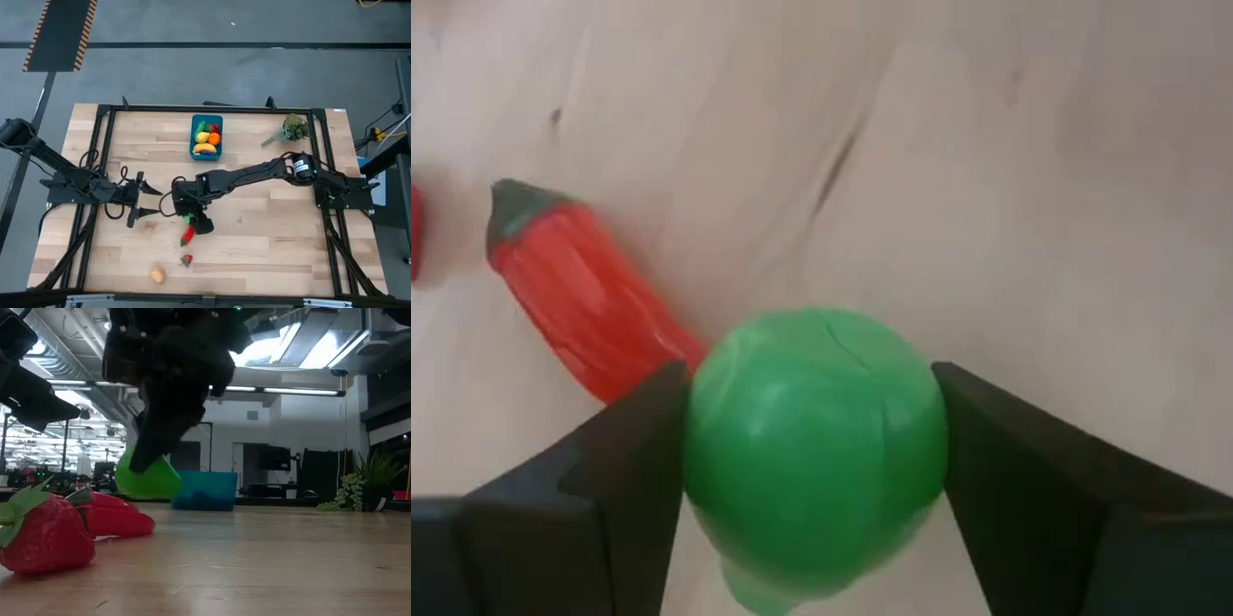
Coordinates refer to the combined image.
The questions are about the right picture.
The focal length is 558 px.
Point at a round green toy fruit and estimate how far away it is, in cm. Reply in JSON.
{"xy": [816, 435], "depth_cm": 9.4}
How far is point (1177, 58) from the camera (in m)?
0.143
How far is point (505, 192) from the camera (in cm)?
14.6
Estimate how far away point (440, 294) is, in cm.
17.9
